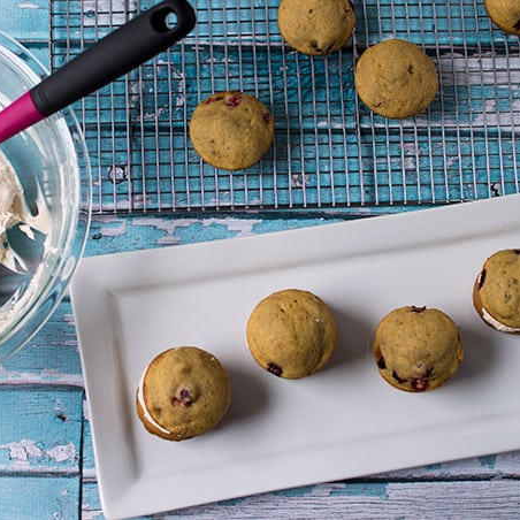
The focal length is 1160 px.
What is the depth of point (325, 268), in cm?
86.4
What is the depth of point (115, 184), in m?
0.859
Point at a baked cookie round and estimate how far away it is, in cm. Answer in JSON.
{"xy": [182, 394], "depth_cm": 79.5}
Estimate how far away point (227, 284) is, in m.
0.860
